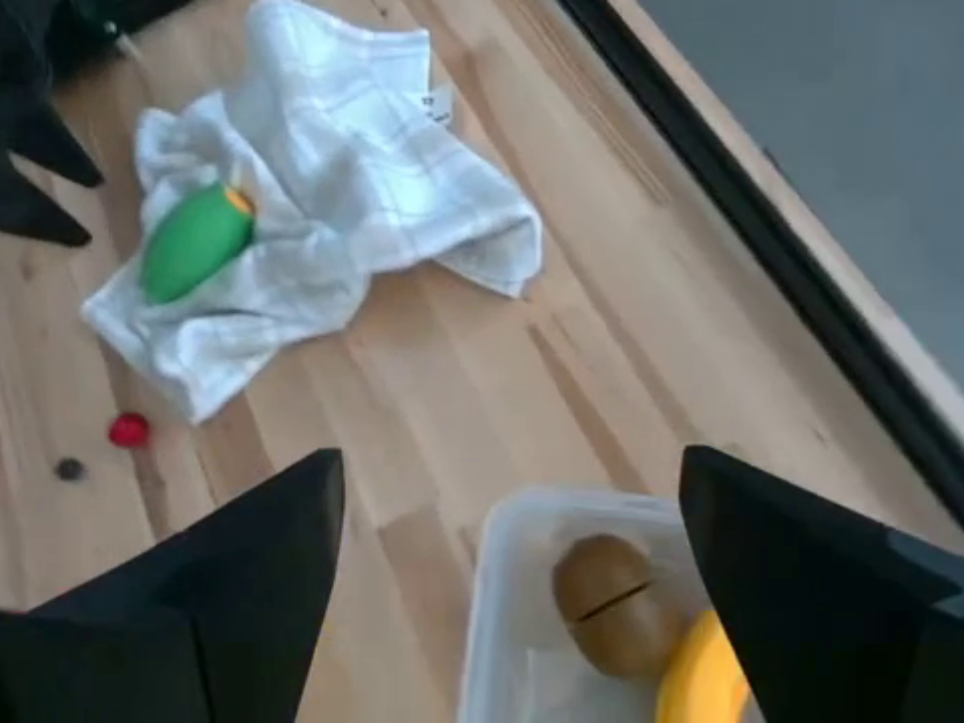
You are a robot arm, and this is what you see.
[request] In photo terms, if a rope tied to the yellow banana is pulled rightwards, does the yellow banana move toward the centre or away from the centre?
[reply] away from the centre
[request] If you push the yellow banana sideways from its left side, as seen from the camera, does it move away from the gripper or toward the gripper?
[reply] away from the gripper
